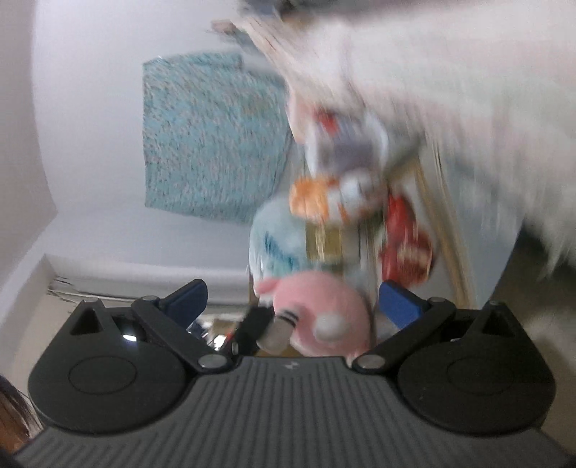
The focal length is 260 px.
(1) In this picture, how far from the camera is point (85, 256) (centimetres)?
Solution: 169.7
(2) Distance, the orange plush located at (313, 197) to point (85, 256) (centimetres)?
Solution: 223.4
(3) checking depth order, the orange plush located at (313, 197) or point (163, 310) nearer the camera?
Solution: point (163, 310)
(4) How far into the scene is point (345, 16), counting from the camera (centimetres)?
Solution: 18.5
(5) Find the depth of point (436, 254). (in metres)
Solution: 0.150
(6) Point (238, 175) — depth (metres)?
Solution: 2.056
